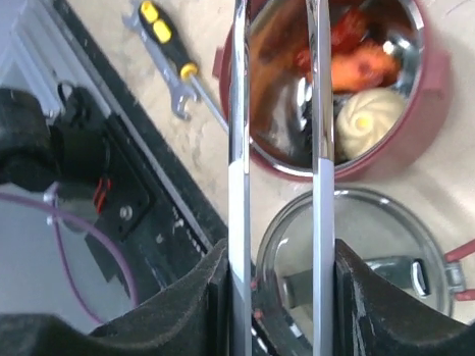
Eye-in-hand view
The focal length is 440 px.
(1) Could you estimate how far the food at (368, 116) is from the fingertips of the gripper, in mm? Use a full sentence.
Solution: The straight-line distance between the gripper tips and the food at (368, 116) is 186 millimeters.
